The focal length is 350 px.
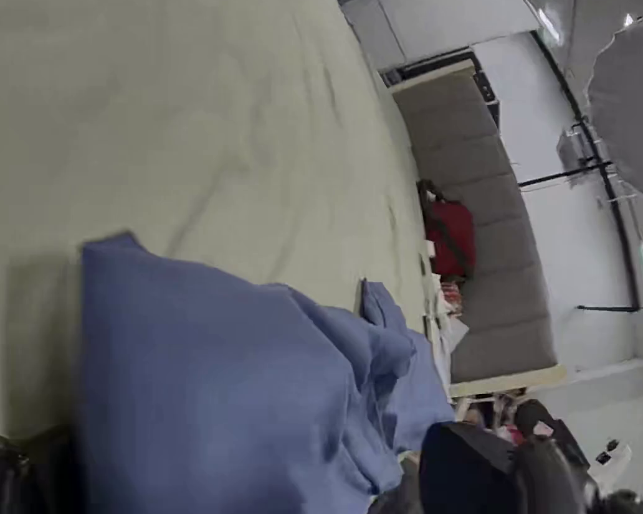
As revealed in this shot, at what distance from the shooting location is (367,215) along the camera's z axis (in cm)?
42.7

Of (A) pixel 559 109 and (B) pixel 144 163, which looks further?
(A) pixel 559 109

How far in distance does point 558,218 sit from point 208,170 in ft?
24.27

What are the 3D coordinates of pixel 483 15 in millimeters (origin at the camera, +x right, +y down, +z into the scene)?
(1412, -1967, 2327)

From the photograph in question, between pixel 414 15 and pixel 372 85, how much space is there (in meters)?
2.44

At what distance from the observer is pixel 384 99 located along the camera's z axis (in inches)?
40.15

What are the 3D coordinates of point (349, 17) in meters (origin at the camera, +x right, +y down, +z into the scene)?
(0.337, -2.226, 2.831)

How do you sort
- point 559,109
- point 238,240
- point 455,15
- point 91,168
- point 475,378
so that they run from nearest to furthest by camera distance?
1. point 91,168
2. point 238,240
3. point 475,378
4. point 455,15
5. point 559,109

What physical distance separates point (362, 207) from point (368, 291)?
117mm

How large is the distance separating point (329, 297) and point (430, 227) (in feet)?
2.72

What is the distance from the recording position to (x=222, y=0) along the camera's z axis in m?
0.22

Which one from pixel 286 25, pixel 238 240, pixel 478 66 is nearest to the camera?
pixel 238 240

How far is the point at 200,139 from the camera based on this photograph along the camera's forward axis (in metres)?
0.16

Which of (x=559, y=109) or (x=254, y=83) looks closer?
(x=254, y=83)

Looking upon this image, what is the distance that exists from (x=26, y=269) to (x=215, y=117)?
0.433 ft

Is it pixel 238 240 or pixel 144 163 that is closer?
pixel 144 163

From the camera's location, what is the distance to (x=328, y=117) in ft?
1.26

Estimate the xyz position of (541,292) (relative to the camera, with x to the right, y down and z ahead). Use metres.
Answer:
(0.688, 0.105, 0.976)

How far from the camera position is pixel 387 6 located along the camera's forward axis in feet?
8.79

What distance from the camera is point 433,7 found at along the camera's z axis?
2501mm

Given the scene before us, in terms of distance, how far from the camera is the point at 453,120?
1.20 m

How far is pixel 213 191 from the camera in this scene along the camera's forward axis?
0.524 feet

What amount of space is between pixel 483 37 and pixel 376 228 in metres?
2.83
